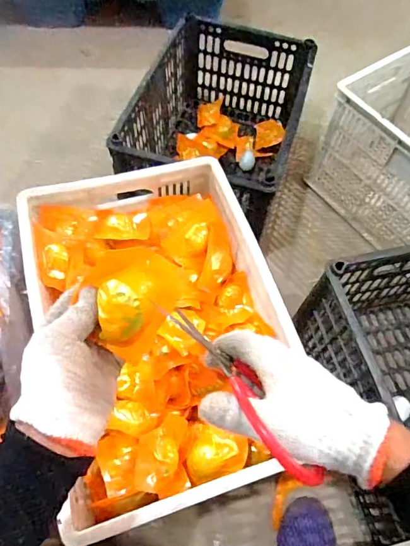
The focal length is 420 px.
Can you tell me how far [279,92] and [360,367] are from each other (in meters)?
0.717

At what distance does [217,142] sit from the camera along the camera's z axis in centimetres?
101.5

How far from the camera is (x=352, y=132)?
82.5 centimetres

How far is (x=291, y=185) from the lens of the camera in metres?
1.003

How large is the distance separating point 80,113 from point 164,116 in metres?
0.290

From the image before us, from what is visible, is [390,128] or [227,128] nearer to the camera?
[390,128]

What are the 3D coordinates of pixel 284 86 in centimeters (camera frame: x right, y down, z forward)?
(19.0, -44.4, 99.7)

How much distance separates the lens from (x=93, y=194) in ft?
2.162

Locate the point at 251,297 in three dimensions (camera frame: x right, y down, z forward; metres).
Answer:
(0.069, 0.036, 0.612)

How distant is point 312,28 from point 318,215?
76.2 cm

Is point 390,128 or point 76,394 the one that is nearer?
point 76,394

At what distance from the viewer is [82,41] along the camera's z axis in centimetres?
119.2

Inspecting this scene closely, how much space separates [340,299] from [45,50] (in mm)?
1115

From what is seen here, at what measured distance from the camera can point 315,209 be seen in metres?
0.969

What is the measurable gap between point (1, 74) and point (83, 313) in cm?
115.9

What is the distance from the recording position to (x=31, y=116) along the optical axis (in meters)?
1.119

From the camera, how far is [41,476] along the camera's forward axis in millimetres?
298

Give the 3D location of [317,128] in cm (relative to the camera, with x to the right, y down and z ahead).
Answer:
(29.0, -37.2, 107.6)

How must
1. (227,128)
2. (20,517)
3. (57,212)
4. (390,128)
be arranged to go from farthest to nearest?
(227,128) > (390,128) > (57,212) > (20,517)

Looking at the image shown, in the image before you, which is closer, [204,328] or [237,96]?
[204,328]

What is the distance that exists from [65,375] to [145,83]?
68.4 centimetres

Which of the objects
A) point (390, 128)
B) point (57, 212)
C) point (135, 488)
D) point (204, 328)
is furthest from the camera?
point (390, 128)

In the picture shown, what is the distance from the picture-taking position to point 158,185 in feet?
2.254
